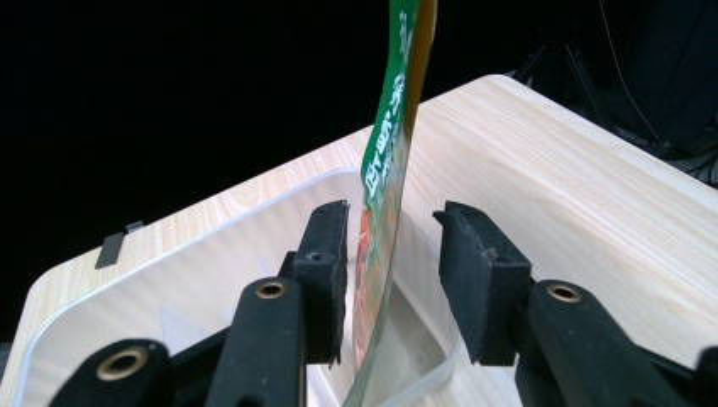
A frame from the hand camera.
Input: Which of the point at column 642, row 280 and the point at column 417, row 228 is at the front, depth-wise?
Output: point at column 417, row 228
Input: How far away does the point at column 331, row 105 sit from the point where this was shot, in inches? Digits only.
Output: 38.1
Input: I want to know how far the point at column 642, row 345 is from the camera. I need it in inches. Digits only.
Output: 9.3
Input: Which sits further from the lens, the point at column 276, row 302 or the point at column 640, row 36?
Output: point at column 640, row 36
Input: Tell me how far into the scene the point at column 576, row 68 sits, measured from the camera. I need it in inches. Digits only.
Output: 47.4
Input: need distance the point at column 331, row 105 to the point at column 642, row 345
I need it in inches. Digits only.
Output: 33.4
